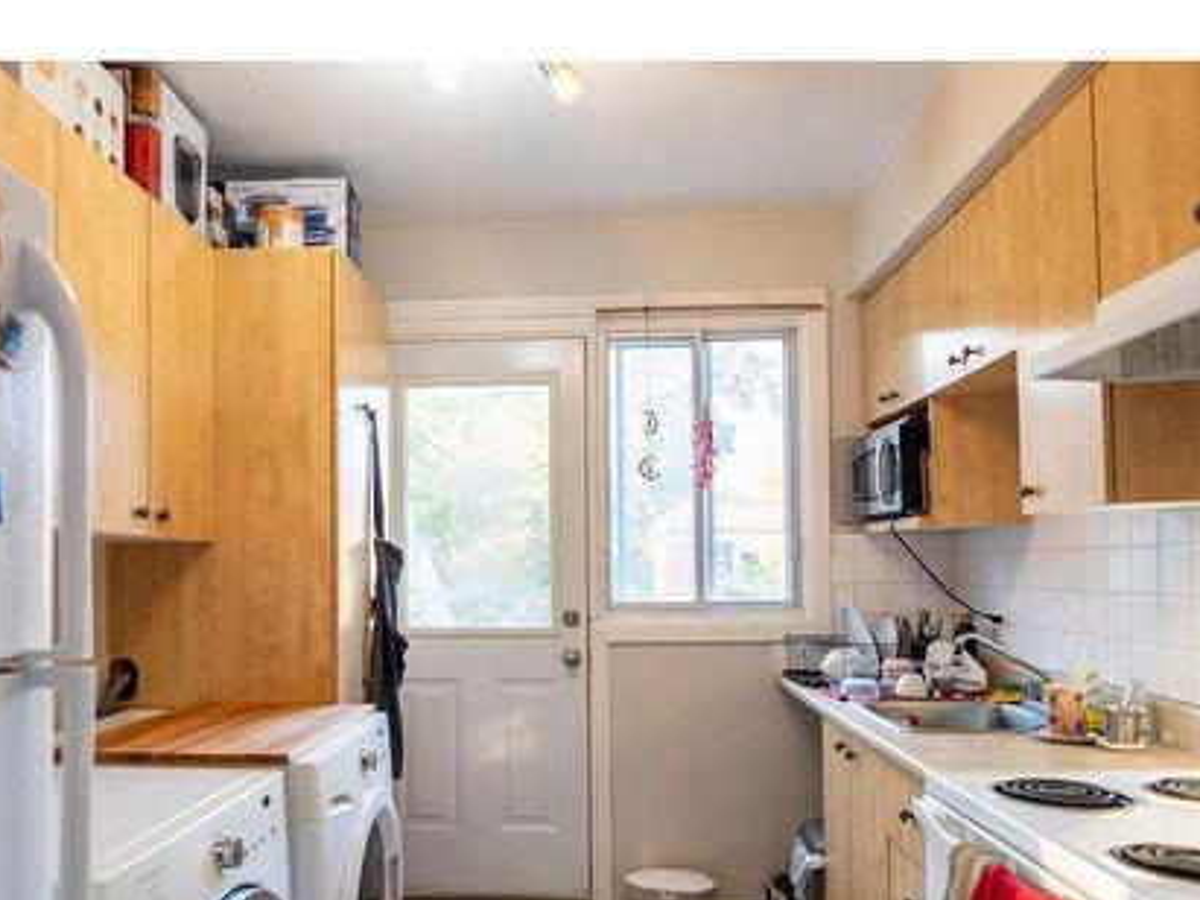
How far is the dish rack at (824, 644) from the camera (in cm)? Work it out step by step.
Edge pixels: (783, 649), (880, 654)
Real size ≈ 33.5 cm
Apparent size = √((880 - 783)² + (654 - 649)²) = 97 px
Focal length ≈ 890 px
Distance from the camera = focal length × real size / apparent size = 890 × 33.5 / 97 = 307.4 cm
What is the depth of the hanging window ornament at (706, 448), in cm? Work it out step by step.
Edge pixels: (705, 408), (705, 489)
Real size ≈ 29.1 cm
Apparent size = 489 - 408 = 81 px
Distance from the camera = focal length × real size / apparent size = 890 × 29.1 / 81 = 319.7 cm
